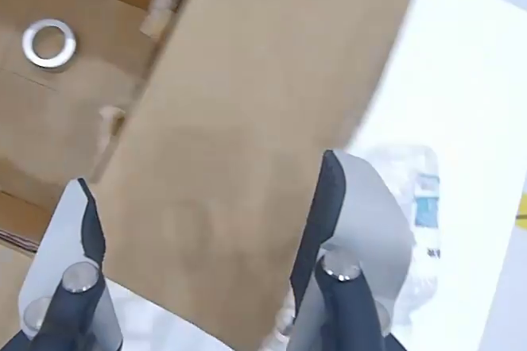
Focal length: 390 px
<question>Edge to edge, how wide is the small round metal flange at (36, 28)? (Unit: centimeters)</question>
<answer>5.4 cm</answer>
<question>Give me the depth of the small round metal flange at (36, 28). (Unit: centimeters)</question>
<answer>38.2 cm</answer>
